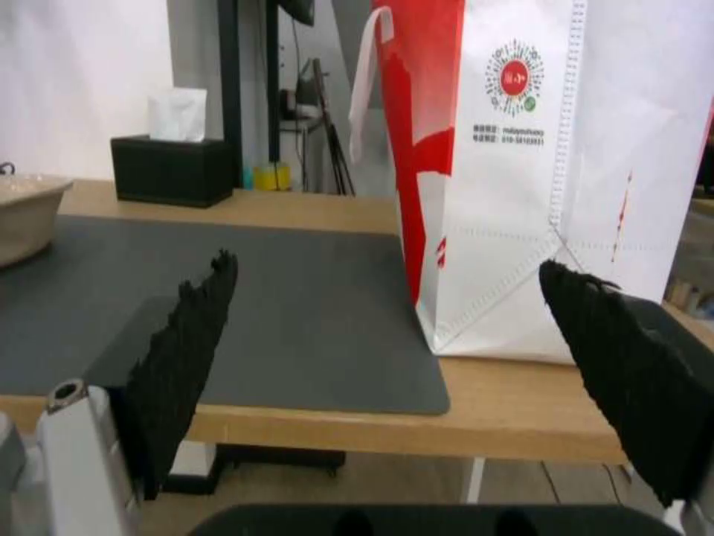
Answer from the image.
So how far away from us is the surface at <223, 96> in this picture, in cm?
The surface at <223, 96> sits about 97.4 centimetres away.

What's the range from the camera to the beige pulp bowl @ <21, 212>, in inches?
I'd say 17.9 inches.

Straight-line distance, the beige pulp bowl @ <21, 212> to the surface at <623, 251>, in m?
Looks like 0.678 metres.

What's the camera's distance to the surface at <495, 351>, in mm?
It's roughly 354 millimetres from the lens.

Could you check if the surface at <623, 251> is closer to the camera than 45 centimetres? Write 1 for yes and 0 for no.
1

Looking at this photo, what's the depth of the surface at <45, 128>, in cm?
It's 88.8 centimetres away.

